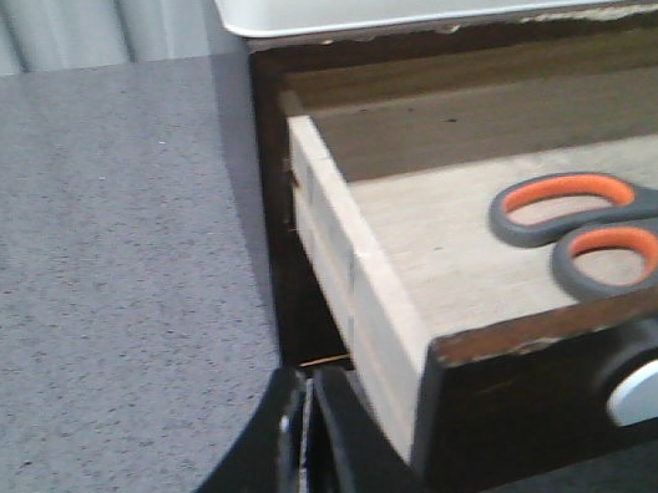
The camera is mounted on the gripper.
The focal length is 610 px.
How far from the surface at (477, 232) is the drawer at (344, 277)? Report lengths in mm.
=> 96 mm
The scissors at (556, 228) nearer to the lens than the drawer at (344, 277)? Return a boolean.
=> False
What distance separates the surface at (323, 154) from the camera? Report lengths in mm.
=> 247 mm
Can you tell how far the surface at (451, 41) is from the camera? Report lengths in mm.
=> 258 mm
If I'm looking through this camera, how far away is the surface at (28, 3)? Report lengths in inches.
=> 25.8 in
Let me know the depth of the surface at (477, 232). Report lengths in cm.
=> 29.5 cm
